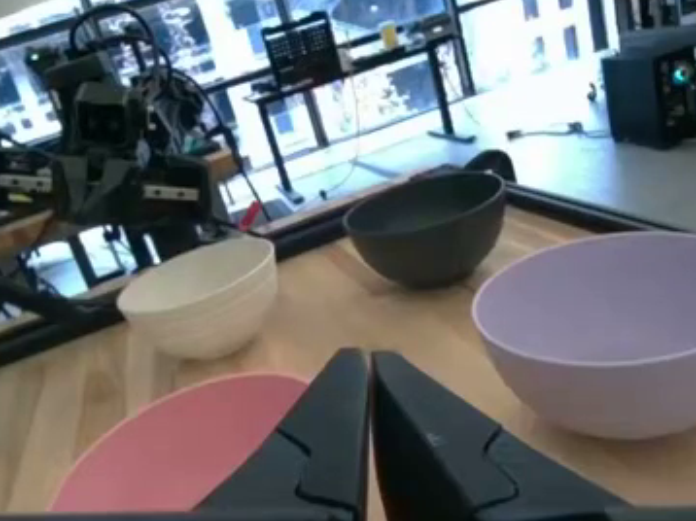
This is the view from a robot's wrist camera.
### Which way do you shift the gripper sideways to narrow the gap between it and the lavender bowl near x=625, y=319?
right

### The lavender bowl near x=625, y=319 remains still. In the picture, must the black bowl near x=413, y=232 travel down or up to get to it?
down

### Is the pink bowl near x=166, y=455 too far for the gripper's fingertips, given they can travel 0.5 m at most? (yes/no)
no

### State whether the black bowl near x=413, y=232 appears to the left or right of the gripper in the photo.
right

